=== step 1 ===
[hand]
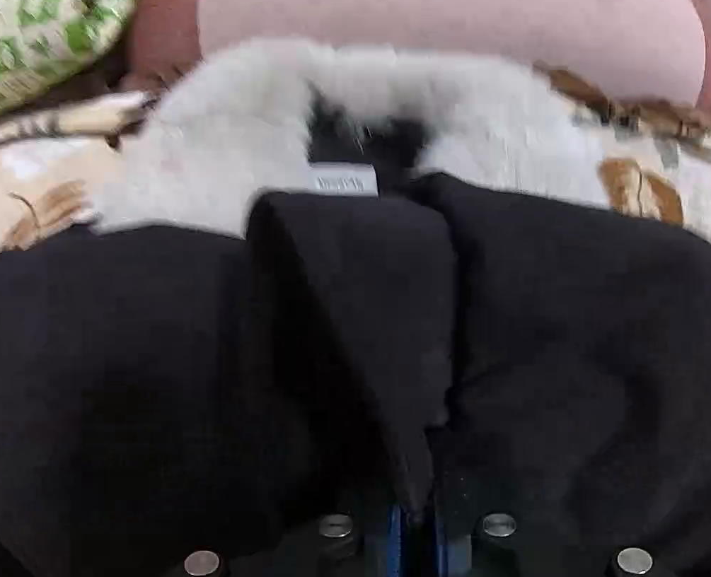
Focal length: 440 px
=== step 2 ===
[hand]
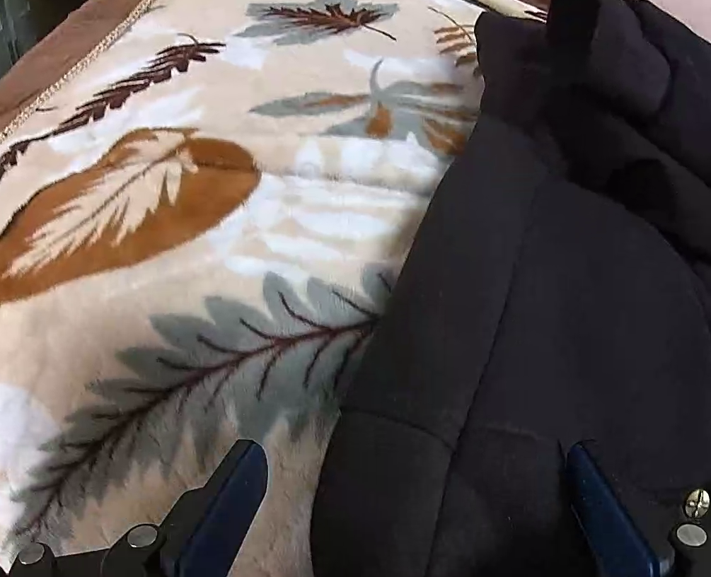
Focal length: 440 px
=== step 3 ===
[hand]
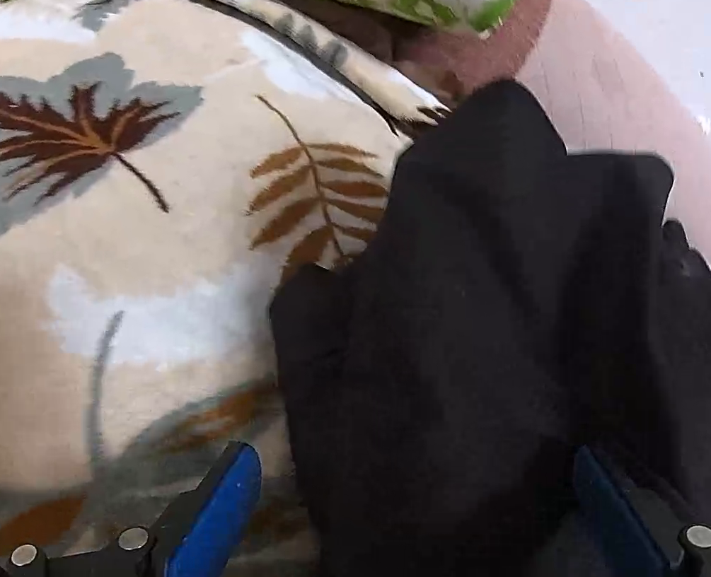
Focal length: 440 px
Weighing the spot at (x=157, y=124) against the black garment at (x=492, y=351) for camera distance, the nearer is the black garment at (x=492, y=351).
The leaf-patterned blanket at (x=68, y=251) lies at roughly 14.3cm from the camera.
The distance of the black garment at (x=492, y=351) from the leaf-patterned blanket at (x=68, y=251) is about 15.7cm.
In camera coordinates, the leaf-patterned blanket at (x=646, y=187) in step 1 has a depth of 36.0cm.
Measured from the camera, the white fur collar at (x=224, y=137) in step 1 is 23.4cm away.
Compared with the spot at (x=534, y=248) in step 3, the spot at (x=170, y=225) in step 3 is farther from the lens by 4.4cm.
